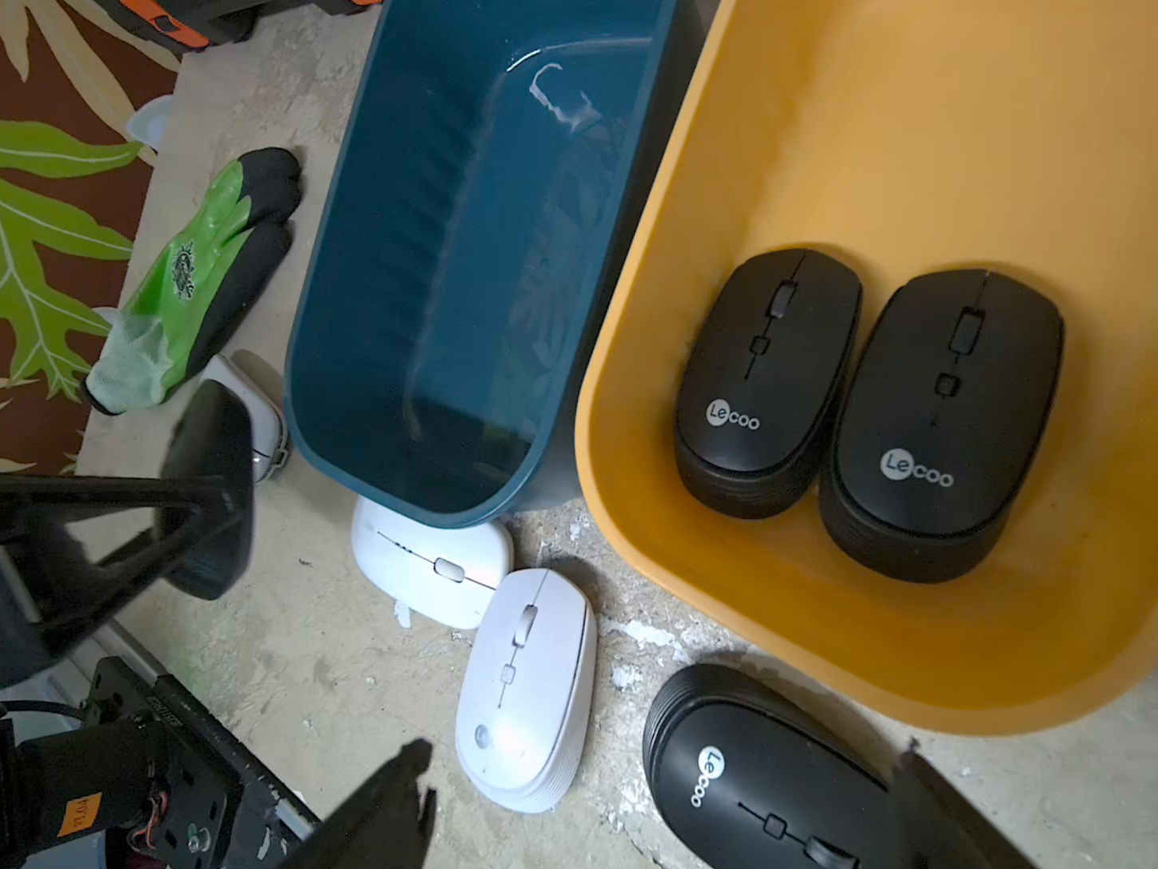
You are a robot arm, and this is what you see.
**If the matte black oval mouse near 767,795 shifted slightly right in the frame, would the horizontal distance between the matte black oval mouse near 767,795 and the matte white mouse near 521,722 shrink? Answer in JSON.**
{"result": "no"}

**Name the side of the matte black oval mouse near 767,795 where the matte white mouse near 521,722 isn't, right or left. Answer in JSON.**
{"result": "right"}

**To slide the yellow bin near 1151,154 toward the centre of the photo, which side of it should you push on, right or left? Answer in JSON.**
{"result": "right"}

